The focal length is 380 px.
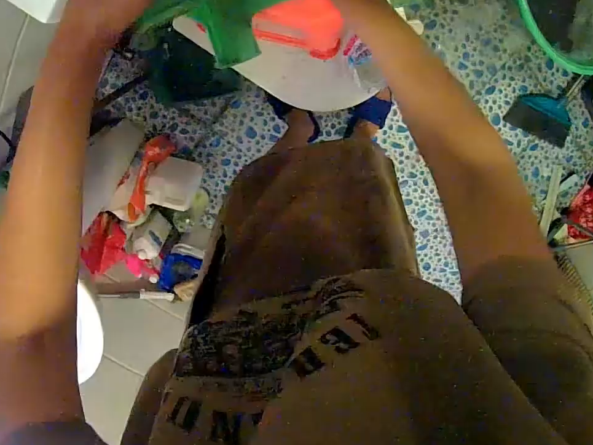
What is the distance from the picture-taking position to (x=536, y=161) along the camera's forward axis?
48.25 inches

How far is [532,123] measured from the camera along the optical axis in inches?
44.35

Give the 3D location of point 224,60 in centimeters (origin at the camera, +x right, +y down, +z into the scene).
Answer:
(-8.3, -19.1, 41.2)

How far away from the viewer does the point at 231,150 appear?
1.253 meters

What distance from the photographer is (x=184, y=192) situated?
1173 mm

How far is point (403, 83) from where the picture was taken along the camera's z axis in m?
0.322

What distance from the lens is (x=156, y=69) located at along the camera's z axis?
104.9cm

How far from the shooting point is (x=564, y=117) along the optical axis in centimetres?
110.3

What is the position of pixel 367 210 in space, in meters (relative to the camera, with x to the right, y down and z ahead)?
(0.116, -0.019, 0.612)

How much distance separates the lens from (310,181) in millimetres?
677

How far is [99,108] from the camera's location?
1.092 meters

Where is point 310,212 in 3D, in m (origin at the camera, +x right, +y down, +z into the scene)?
(0.023, -0.017, 0.614)
